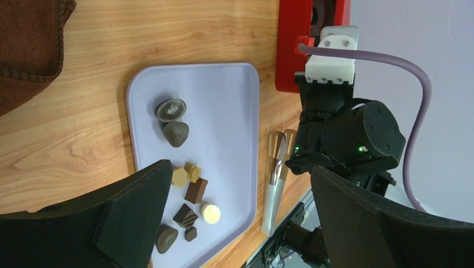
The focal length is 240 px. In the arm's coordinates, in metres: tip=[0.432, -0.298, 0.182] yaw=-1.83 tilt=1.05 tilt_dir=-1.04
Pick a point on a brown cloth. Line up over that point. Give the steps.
Brown cloth: pixel (33, 19)
Going straight down, the gripper lands at: (120, 131)
Offset right in the image ≈ -0.064 m
Offset up in the image ≈ 0.093 m
Image right, in the arm's axes = (cos(yaw), sin(yaw)) = (cos(-1.83), sin(-1.83)) = (-0.256, -0.967)
Image up, in the arm's axes = (-sin(yaw), cos(yaw)) = (0.967, -0.256)
Move = offset right × image right + offset up × image up = -0.064 × (-0.256, -0.967) + 0.093 × (0.967, -0.256) = (0.106, 0.038) m
New position = tip + move = (0.432, -0.298) + (0.106, 0.038) = (0.538, -0.260) m
Distance to move = √(0.106² + 0.038²) = 0.113 m
Lined up already (within 0.02 m)? 0.113 ≥ 0.02, so no
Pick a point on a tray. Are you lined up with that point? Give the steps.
Tray: pixel (218, 87)
Going straight down, the gripper lands at: (120, 131)
Offset right in the image ≈ 0.139 m
Offset up in the image ≈ 0.044 m
Image right, in the arm's axes = (cos(yaw), sin(yaw)) = (cos(-1.83), sin(-1.83)) = (-0.256, -0.967)
Image up, in the arm's axes = (-sin(yaw), cos(yaw)) = (0.967, -0.256)
Move = offset right × image right + offset up × image up = 0.139 × (-0.256, -0.967) + 0.044 × (0.967, -0.256) = (0.007, -0.146) m
New position = tip + move = (0.432, -0.298) + (0.007, -0.146) = (0.439, -0.444) m
Distance to move = √(0.007² + (-0.146)²) = 0.146 m
Lined up (within 0.02 m)? 0.146 ≥ 0.02, so no
